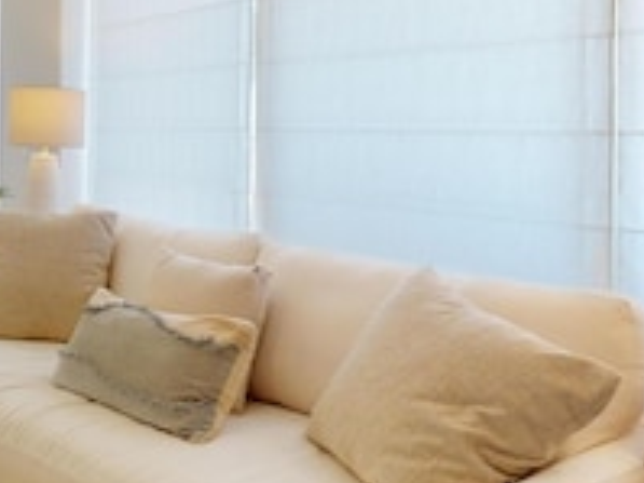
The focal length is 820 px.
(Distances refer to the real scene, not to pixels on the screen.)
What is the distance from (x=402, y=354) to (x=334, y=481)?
1.01 feet

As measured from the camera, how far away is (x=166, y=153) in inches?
137

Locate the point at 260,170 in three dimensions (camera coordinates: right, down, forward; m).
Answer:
(-0.26, -0.27, 3.17)

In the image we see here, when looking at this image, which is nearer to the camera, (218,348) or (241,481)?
(241,481)

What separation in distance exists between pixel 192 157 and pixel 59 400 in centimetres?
149

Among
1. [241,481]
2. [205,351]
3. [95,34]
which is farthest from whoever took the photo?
[95,34]

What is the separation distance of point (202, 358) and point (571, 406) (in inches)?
32.5

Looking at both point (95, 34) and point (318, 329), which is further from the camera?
point (95, 34)

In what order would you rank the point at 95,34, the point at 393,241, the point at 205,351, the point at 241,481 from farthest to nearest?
the point at 95,34 → the point at 393,241 → the point at 205,351 → the point at 241,481

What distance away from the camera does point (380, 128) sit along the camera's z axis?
281 centimetres

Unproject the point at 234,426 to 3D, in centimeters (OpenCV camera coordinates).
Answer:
(-24, 47, 213)

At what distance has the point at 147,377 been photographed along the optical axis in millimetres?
2082

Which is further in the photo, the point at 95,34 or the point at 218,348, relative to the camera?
the point at 95,34

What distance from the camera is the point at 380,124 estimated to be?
2.81 metres

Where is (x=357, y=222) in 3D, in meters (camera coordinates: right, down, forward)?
(0.08, -0.07, 2.88)

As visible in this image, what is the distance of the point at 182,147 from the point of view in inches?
135

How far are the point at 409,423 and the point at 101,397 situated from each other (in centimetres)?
82

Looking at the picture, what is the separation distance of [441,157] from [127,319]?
108 cm

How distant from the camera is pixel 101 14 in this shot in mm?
3733

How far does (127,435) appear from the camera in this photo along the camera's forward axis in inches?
76.7

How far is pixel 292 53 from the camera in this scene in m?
3.04

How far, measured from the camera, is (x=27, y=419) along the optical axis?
79.7 inches

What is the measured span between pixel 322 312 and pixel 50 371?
821 millimetres
